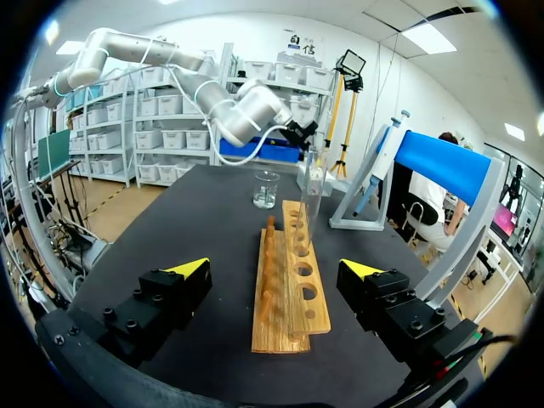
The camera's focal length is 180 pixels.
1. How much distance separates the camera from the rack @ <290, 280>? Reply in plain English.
That's 16.7 centimeters.
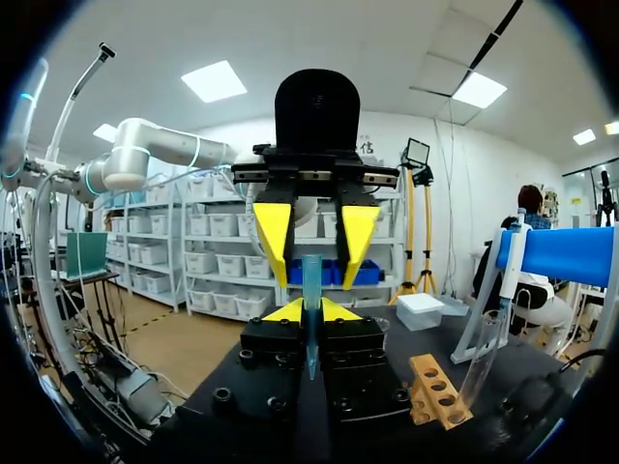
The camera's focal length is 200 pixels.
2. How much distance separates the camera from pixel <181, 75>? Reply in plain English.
That's 138.5 centimeters.
